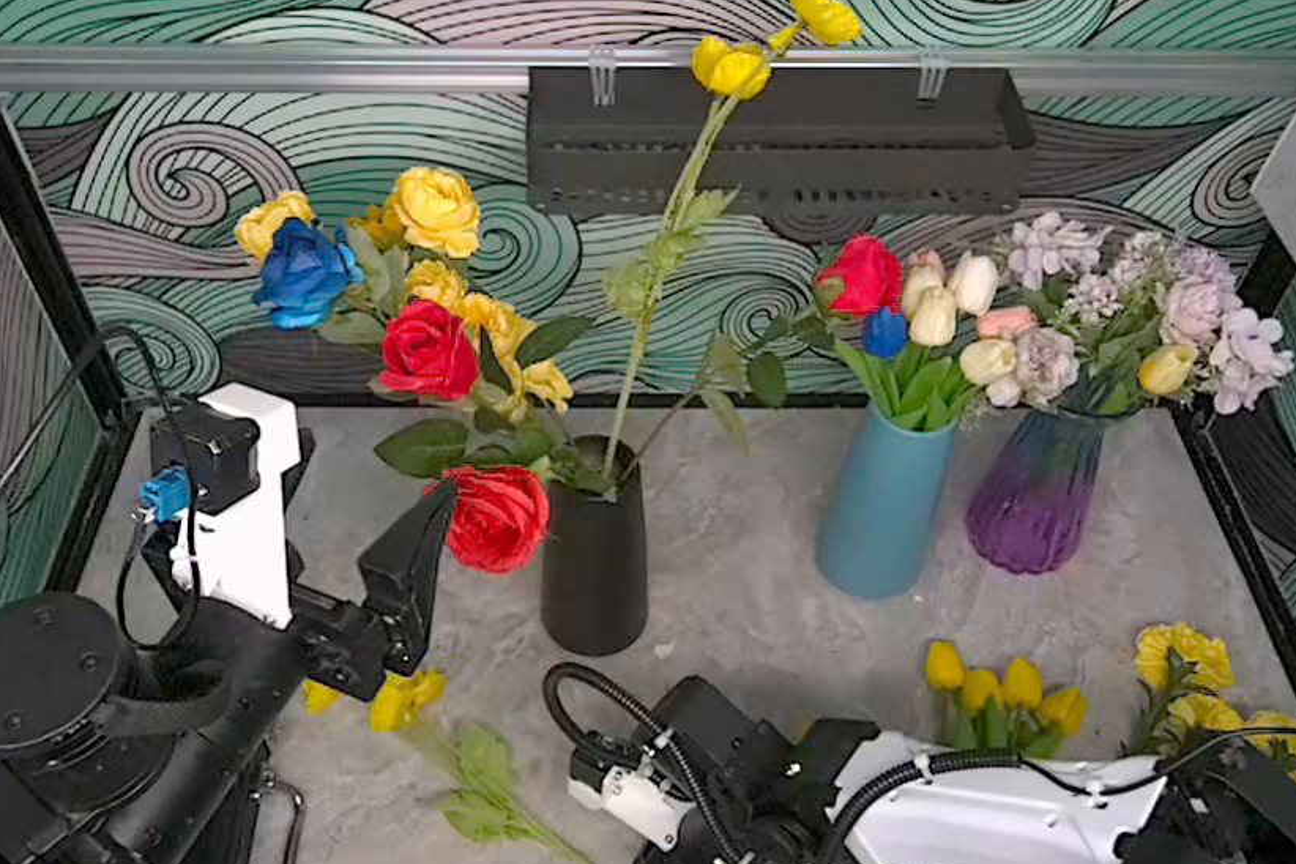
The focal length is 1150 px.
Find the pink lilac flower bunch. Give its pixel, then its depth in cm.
(1121, 314), 90.6 cm
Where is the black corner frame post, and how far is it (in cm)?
(1246, 312), 87.5 cm
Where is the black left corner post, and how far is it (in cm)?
(32, 240), 108.7 cm
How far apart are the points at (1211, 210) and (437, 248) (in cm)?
79.1
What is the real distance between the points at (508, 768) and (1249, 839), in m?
0.569
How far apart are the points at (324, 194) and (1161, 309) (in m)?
0.735
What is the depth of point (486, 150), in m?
1.058
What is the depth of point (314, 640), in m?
0.475
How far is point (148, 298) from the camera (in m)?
1.179
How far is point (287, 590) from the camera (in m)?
0.452
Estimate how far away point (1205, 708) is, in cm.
94.1
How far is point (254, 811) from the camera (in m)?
0.930
